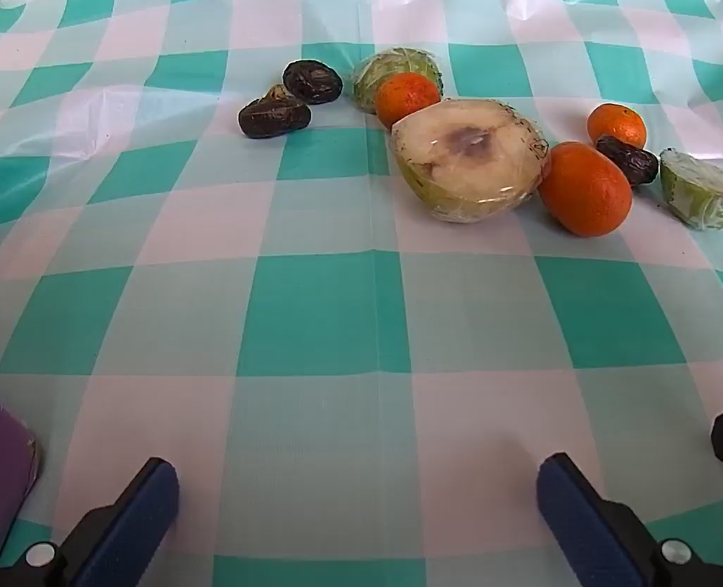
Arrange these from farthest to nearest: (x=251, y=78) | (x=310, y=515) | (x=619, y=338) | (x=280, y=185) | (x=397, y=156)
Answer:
(x=251, y=78) > (x=280, y=185) > (x=397, y=156) > (x=619, y=338) > (x=310, y=515)

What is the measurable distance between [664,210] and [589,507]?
0.699ft

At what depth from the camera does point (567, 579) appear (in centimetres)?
8.9

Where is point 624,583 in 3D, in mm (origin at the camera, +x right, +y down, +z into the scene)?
(49, 52, 55)

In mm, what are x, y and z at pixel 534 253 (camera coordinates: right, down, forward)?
(74, -18, 177)

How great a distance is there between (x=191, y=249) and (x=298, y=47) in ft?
0.700

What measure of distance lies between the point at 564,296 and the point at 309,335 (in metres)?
0.101

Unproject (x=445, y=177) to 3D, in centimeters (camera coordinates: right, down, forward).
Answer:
(3.3, -4.7, 16.9)

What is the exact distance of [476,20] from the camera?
11.73 inches

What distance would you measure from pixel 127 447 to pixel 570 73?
365 mm

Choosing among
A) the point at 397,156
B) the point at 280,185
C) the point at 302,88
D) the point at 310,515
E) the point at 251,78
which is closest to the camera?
the point at 310,515

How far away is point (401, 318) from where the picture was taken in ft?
0.499

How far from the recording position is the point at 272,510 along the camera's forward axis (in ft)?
0.349

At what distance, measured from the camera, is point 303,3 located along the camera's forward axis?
28.9cm

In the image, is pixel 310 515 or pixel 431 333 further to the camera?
pixel 431 333

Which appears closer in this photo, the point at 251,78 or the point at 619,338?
the point at 619,338

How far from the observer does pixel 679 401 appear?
0.415 feet

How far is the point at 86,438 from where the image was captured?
11.8cm

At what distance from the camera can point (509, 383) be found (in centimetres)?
13.4

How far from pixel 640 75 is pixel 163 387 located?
39.5 cm

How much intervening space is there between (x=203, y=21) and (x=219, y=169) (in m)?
0.179

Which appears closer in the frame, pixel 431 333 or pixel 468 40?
pixel 431 333

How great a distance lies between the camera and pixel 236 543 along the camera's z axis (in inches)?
3.91
